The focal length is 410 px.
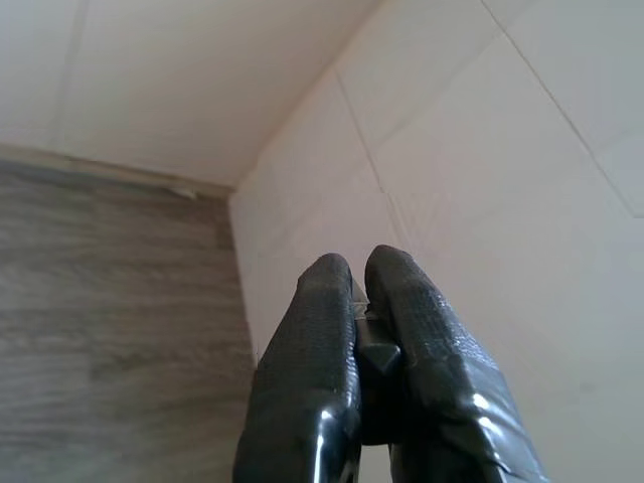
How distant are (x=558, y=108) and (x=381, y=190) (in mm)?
259

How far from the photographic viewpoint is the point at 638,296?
364 millimetres

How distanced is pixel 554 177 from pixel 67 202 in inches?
34.20

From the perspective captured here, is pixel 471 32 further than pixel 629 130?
Yes

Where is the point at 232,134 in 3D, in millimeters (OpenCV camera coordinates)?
(-186, -218, 859)

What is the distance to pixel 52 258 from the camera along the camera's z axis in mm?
793

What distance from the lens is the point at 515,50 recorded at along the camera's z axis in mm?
478

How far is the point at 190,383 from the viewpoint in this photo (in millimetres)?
810

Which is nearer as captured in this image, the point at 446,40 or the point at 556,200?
the point at 556,200

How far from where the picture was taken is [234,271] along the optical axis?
0.945 metres

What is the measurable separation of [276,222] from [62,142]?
445mm

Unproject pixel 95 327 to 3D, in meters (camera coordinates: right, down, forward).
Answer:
(-0.437, 0.174, 0.785)

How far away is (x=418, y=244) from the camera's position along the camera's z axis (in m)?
0.558

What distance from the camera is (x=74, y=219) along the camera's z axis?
32.58 inches

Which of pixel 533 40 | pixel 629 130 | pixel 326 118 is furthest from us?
pixel 326 118

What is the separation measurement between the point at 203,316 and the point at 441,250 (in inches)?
21.33

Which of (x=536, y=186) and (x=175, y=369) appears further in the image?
(x=175, y=369)

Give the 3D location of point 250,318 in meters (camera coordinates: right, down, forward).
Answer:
(-0.157, 0.178, 0.897)

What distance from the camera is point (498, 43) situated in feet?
1.627

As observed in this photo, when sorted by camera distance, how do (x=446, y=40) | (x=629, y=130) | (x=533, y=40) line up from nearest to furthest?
(x=629, y=130), (x=533, y=40), (x=446, y=40)

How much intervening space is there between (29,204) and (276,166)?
1.614 feet

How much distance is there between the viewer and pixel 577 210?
0.410 meters

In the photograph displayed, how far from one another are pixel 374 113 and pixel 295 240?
0.286 metres
